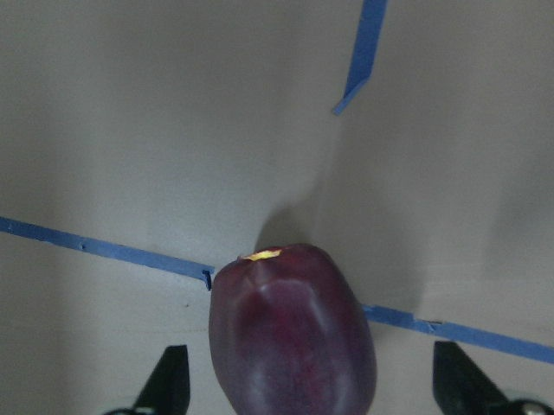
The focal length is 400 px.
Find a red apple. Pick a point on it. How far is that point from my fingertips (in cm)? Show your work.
Where the fingertips would meet: at (309, 355), depth ~ 16.0 cm
Red apple: at (291, 343), depth ~ 15.8 cm
Ahead = object depth - fingertip depth = 15.8 - 16.0 = -0.2 cm
Right of the fingertips ~ -0.7 cm
Down from the fingertips ~ -0.5 cm
Distance = sqrt(ahead**2 + right**2 + down**2) = sqrt((-0.2)**2 + (-0.7)**2 + (-0.5)**2) = 0.9 cm
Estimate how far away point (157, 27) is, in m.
0.190
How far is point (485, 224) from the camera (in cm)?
18.9
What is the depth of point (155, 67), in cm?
19.6
